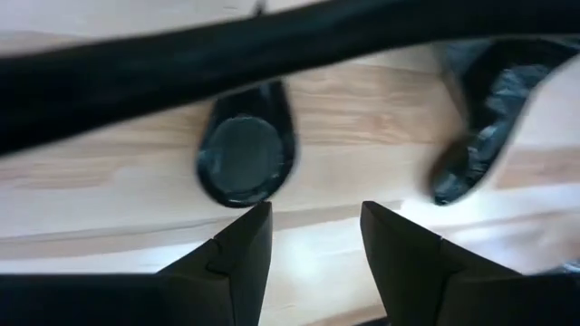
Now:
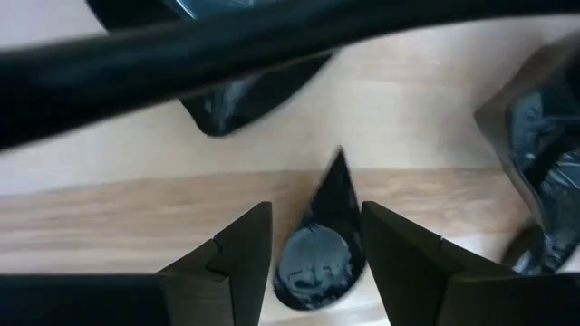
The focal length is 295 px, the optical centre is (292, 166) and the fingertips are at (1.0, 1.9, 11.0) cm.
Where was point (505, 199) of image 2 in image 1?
[438, 109]
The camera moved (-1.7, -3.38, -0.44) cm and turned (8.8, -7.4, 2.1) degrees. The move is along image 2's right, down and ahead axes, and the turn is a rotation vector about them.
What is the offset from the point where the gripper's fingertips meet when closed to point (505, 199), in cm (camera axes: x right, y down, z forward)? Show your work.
Match in image 1: (438, 109)
Lens distortion: small
Corrected for the turn = (438, 109) rotated by (-8.8, 7.4, -2.1) degrees = (484, 146)
Shift in y = 146 - 199 = -53 px
Pixels from centre = 146 - 166 = -20 px
Depth = (focal length × move down - pixels from centre × move ahead) / shift = (295 × (-3.38) - (-20) × (-0.44)) / (-53) = (-997.1 - 8.8) / (-53) = -1005.9 / (-53) = 19.0 cm
Right of the camera ≈ 13.9 cm
Down from the camera ≈ 2.2 cm
Offset = (right, down, depth) - fingertips = (13.9, 2.2, 19.0) - (1.0, 1.9, 11.0) = (12.9, 0.3, 8.0) cm
Is that point where the fingertips would close? no
